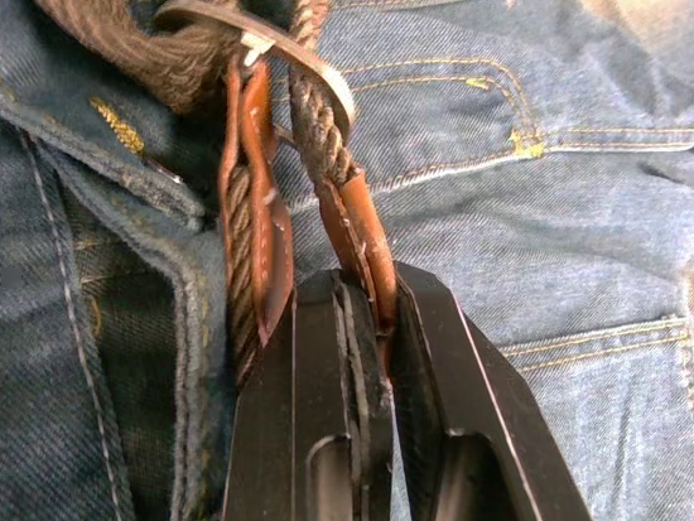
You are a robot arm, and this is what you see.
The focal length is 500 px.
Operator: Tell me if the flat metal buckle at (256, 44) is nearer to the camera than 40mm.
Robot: No.
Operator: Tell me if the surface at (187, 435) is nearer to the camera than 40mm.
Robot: No.
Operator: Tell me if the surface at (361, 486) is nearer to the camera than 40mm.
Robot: No.
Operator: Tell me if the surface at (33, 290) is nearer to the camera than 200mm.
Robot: Yes.
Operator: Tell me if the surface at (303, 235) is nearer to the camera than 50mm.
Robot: No.
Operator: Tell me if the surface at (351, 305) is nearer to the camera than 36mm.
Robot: No.
